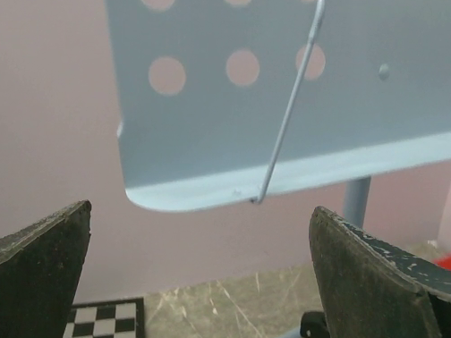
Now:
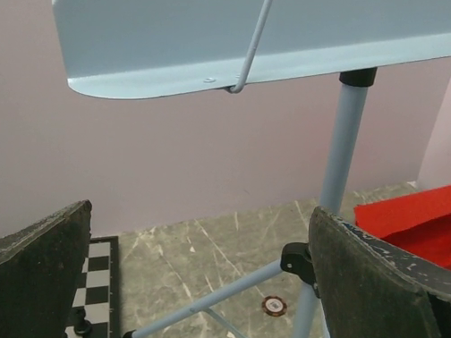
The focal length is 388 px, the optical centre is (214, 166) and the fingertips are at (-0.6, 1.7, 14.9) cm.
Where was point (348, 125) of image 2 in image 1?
[356, 207]
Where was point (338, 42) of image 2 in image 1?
[343, 148]
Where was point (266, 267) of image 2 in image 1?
[287, 334]
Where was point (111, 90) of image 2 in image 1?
[161, 202]
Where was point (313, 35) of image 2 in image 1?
[322, 144]
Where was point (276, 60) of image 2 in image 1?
[292, 167]
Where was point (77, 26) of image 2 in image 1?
[136, 151]
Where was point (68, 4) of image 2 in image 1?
[131, 136]
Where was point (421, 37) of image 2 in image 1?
[411, 140]
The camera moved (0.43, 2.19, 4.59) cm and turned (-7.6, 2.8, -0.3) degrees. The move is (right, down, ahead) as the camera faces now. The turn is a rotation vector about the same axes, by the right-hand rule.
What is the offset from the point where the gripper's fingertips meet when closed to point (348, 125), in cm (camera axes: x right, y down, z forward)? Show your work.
Same point in image 1: (356, 207)
Lens distortion: small
Corrected for the turn = (356, 207) rotated by (7.6, -2.8, 0.3) degrees = (334, 156)
Disparity in y = 156 - 125 = 31 px
Pixels from centre = 156 - 166 = -10 px
Depth = (focal length * move down - pixels from centre * move ahead) / disparity = (388 * 2.19 - (-10) * 4.59) / 31 = (849.72 - (-45.9)) / 31 = 895.62 / 31 = 28.9 cm
Right of the camera = (x - centre x) * depth / focal length = (348 - 214) * 28.9 / 388 = 10.0 cm
Down from the camera = (y - centre y) * depth / focal length = (125 - 166) * 28.9 / 388 = -3.1 cm
From the fingertips = (right, down, depth) - fingertips = (10.0, -3.1, 28.9) - (-0.6, 1.7, 14.9) = (10.6, -4.8, 14.0) cm
Would the fingertips close on that exact spot? no
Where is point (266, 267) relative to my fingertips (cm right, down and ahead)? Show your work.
Same point in image 1: (287, 334)
Lens distortion: small
Corrected for the turn = (287, 334) rotated by (7.6, -2.8, 0.3) degrees = (264, 275)
Disparity in y = 275 - 267 = 8 px, too small to triangulate
Estimated depth ~ 37.2 cm
Right of the camera = (x - centre x) * depth / focal length = (266 - 214) * 37.2 / 388 = 5.0 cm
Down from the camera = (y - centre y) * depth / focal length = (267 - 166) * 37.2 / 388 = 9.7 cm
From the fingertips = (right, down, depth) - fingertips = (5.0, 9.7, 37.2) - (-0.6, 1.7, 14.9) = (5.6, 8.0, 22.3) cm
Would the fingertips close on that exact spot? no
